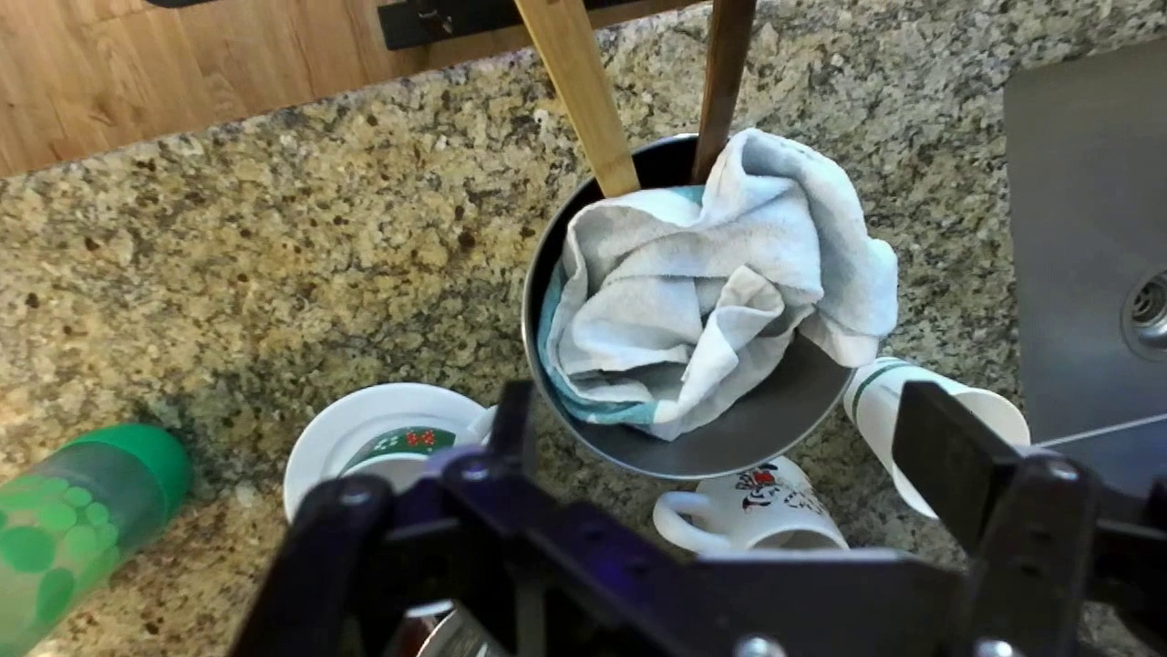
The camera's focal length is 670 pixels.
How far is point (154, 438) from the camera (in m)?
0.485
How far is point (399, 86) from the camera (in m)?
0.449
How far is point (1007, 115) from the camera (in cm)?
47.3
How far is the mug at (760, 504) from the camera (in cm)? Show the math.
True size ≈ 12.2 cm
Opposite edges: (653, 507), (820, 503)
Size in pixels = √((820 − 653)² + (507 − 503)²) = 167 px
Distance = focal length × true size ÷ size in pixels = 670 × 12.2 ÷ 167 = 48.9 cm
